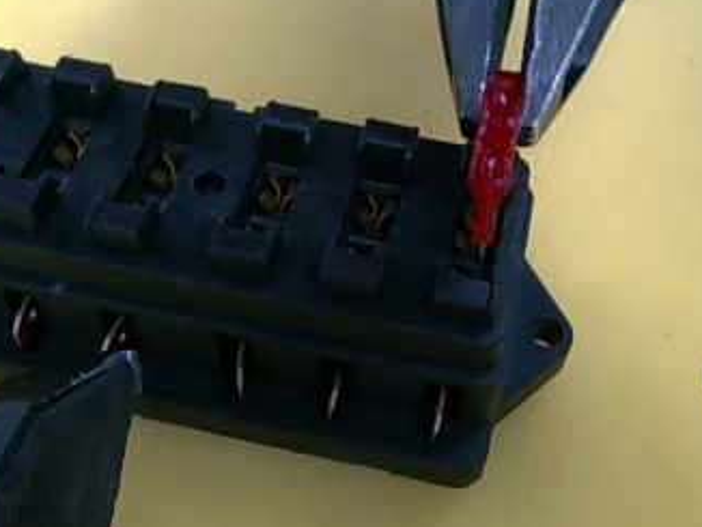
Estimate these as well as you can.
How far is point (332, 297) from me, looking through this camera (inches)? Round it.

4 inches

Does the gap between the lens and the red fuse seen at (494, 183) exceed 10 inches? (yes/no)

no

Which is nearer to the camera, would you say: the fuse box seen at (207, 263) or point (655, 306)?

the fuse box seen at (207, 263)

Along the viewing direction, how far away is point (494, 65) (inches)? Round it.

4 inches

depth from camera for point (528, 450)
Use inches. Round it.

5 inches

